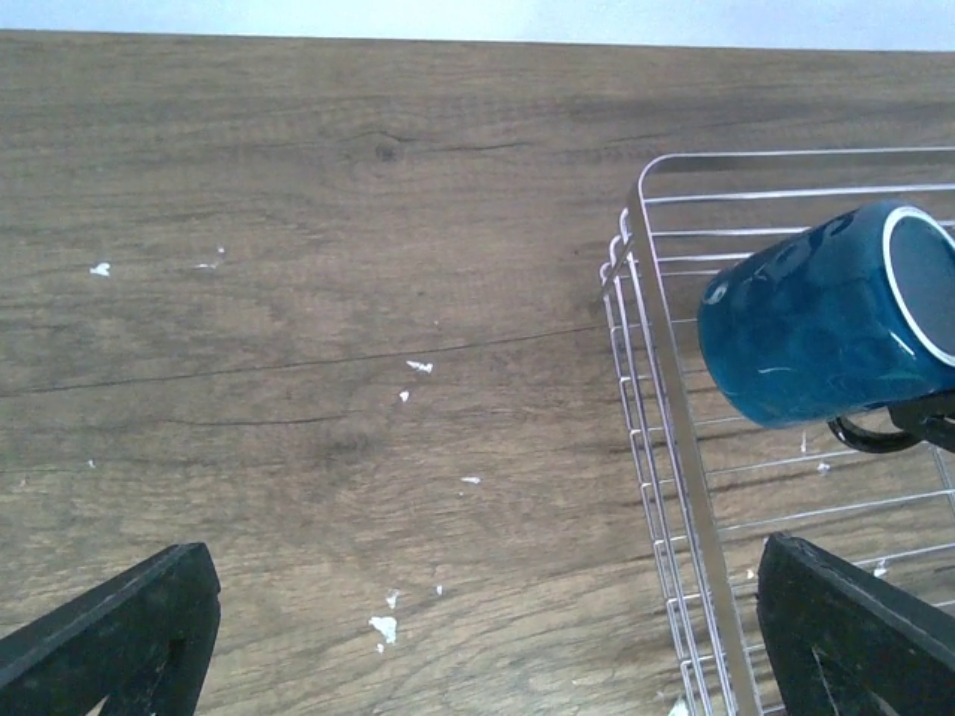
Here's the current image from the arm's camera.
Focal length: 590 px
1. What's the left-right separation from the fingertips to the mug? Use inches.
right by 5.2
2. From the fingertips, how far forward (along the gripper axis) is the mug? Use inches.
5.4
3. Fingertips: closer than 6 inches to the rack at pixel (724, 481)? Reply YES or NO.
NO.
